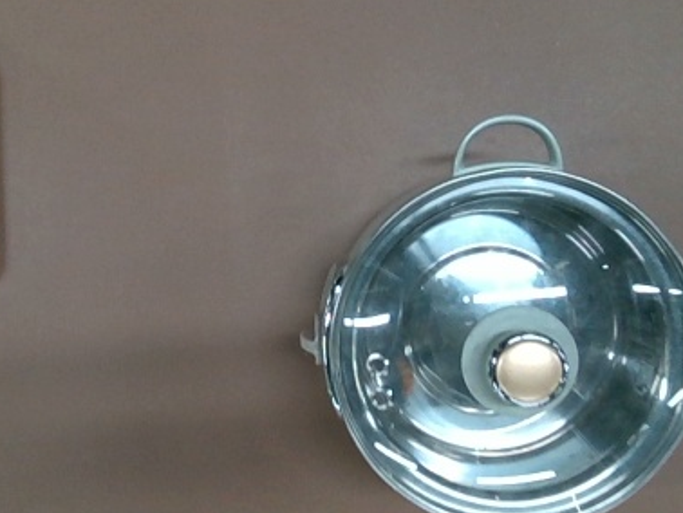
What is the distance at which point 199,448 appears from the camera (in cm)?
61.2

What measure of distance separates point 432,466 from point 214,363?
21.5cm

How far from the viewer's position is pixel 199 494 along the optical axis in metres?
0.614

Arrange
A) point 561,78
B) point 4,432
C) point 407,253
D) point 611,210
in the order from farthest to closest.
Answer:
point 4,432
point 561,78
point 407,253
point 611,210

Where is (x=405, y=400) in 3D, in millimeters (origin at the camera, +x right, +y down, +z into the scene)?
(49, 111, 537)

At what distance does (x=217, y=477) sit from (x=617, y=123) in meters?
0.452

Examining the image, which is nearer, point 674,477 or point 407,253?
point 407,253

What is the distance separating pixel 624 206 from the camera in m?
0.482

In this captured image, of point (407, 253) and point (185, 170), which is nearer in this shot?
point (407, 253)

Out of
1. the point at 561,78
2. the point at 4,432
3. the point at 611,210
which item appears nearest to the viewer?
the point at 611,210

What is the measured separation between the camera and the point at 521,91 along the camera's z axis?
582 millimetres

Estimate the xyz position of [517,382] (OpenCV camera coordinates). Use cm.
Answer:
(10.4, 7.5, 41.8)

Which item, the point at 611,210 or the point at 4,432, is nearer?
the point at 611,210

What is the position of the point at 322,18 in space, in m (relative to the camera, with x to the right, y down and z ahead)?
(-0.016, -0.197, 0.588)

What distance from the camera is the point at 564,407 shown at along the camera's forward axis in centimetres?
52.9

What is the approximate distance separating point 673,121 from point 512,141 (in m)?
0.127

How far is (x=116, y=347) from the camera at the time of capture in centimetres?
61.2

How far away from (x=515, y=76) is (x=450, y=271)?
171 millimetres

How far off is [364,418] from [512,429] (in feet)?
0.419

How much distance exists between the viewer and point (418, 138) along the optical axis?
1.931ft

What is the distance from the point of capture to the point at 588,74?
0.579 metres

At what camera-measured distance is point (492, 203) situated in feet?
1.680

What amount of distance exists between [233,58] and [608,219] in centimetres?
32.5
